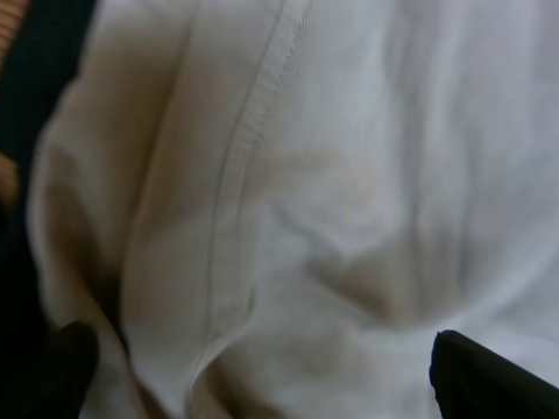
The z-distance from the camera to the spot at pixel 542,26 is 117 mm.
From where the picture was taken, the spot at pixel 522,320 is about 121 mm away.
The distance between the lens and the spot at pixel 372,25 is 120 mm.
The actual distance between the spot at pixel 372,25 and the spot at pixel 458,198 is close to 61 mm.
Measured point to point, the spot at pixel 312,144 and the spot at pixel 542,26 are 78 mm apart.
